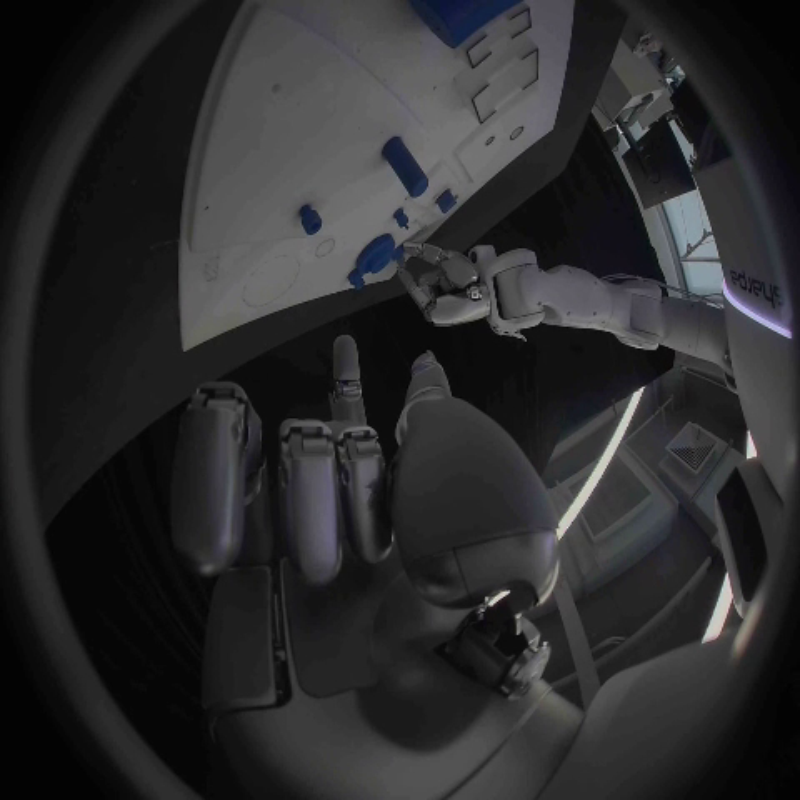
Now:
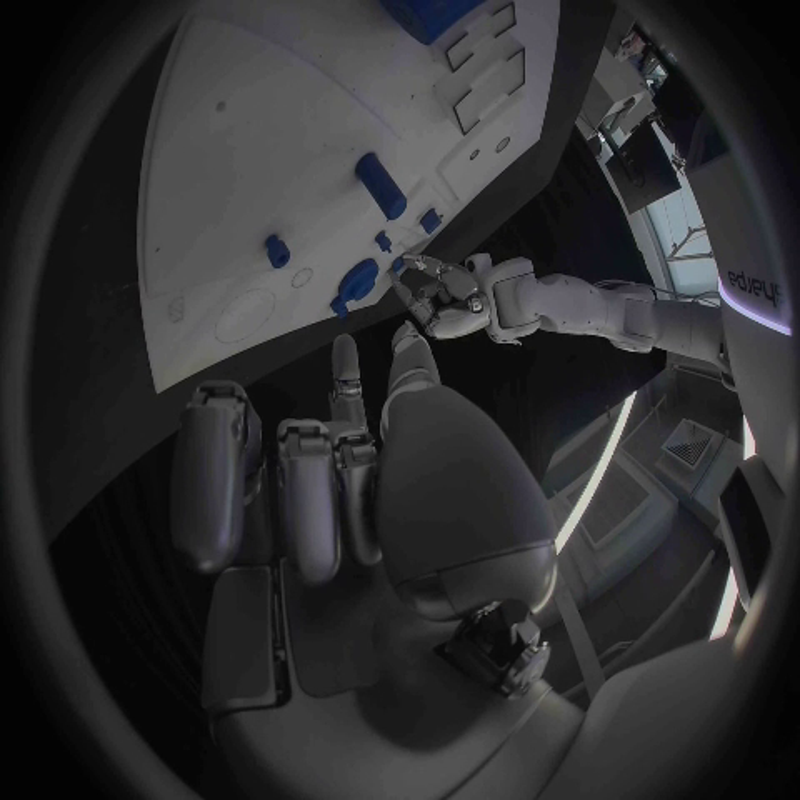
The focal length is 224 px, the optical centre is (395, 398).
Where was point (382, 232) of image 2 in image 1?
[400, 209]
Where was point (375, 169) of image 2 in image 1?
[400, 151]
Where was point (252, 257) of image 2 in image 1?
[287, 223]
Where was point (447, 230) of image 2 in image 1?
[461, 211]
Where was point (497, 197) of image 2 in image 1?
[510, 182]
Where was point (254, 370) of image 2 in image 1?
[272, 337]
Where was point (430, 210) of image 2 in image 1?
[446, 191]
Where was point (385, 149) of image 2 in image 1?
[409, 133]
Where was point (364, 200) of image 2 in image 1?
[388, 178]
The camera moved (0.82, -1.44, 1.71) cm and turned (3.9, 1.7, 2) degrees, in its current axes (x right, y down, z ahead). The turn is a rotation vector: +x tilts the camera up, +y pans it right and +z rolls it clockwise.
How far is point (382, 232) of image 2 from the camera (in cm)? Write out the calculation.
Same point in image 1: (400, 209)
Lens distortion: too large to triangulate
Depth by eye ≈ 23.3 cm
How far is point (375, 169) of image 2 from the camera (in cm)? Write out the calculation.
Same point in image 1: (400, 151)
Lens distortion: too large to triangulate
Depth by eye ≈ 11.3 cm
